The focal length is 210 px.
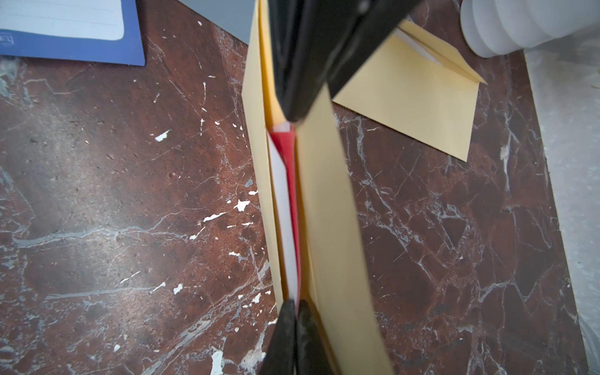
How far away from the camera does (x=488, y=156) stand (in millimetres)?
304

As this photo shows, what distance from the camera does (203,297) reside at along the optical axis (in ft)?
0.595

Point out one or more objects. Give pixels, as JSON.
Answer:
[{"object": "tan envelope", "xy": [324, 201]}, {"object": "folded red-and-white letter paper", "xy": [289, 194]}]

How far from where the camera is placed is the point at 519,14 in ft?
0.754

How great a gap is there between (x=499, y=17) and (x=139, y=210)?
42.1 cm

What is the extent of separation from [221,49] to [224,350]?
250mm

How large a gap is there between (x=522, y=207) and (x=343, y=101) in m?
0.344

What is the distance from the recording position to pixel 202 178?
18.2 centimetres

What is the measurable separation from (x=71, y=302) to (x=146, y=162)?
10.8 cm

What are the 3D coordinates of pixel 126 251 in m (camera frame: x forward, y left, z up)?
(0.164, 0.131, -0.046)

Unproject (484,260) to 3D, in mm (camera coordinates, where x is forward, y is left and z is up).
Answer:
(301, -273, -95)

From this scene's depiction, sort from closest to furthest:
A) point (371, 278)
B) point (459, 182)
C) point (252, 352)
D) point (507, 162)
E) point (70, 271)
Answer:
point (70, 271), point (252, 352), point (371, 278), point (459, 182), point (507, 162)

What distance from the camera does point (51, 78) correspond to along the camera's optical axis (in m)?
0.150

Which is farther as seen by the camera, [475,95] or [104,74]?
[475,95]

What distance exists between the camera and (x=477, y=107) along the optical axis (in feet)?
0.971

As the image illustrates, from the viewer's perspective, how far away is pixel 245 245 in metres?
0.193

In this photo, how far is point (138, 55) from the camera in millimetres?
164

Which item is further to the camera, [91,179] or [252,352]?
[252,352]
